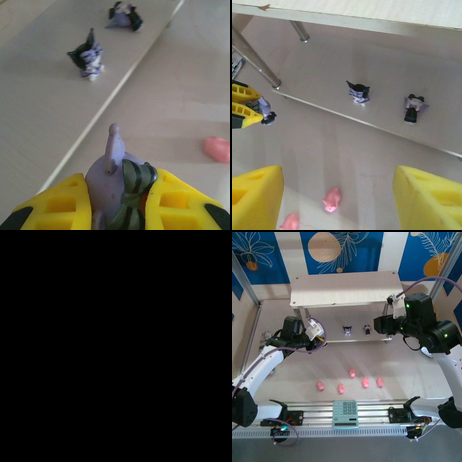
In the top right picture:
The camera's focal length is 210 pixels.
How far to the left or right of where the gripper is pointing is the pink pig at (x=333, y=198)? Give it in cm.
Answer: 0.9 cm to the left
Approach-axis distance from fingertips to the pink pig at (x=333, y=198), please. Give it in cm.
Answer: about 23.0 cm
